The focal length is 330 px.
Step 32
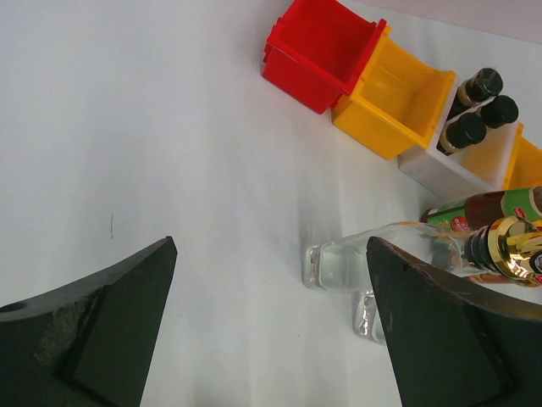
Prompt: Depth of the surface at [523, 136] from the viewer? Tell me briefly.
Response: Maybe 59.5 centimeters.

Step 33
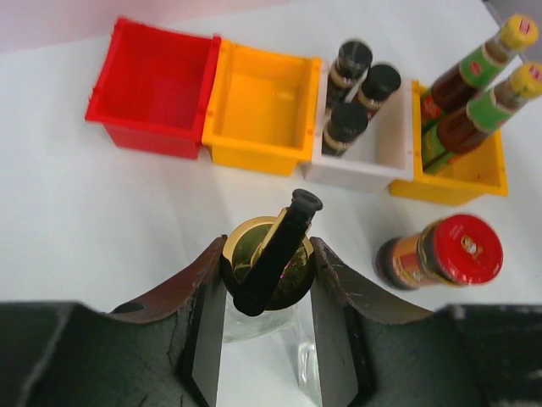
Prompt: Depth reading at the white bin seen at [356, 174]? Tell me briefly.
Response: Maybe 39.0 centimeters.

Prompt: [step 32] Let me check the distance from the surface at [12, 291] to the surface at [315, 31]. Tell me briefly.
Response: Just about 51.1 centimeters.

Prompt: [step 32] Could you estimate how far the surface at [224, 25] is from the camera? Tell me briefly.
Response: 46.6 centimeters or so.

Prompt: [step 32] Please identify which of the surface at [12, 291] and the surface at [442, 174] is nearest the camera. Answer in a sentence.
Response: The surface at [12, 291] is the nearer one.

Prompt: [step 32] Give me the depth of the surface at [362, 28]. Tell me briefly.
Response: About 48.6 centimeters.

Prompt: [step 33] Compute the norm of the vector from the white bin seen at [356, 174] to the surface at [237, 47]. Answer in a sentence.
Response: I'd say 22.8 centimeters.

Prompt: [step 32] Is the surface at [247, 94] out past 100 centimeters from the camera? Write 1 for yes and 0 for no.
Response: 0

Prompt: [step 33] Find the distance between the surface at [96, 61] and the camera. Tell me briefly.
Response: About 44.3 centimeters from the camera.

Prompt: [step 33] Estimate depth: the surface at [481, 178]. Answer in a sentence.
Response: I'd estimate 41.9 centimeters.

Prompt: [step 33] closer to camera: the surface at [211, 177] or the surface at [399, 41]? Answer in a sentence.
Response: That's the surface at [211, 177].

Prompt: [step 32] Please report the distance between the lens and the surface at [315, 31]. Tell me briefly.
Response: About 50.6 centimeters from the camera.

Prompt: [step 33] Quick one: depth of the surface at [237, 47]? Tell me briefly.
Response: Roughly 43.4 centimeters.

